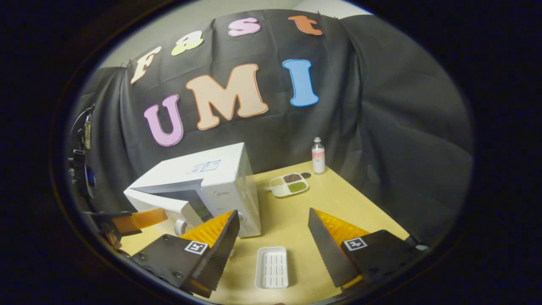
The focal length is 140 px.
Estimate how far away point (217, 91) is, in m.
0.54
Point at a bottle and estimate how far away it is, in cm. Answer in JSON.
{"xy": [319, 153], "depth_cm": 58.4}
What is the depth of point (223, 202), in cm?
26.9
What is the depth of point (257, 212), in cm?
39.3
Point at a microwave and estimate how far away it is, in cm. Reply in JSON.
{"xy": [198, 184], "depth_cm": 27.4}
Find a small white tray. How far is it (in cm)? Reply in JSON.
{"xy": [281, 191], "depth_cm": 54.8}
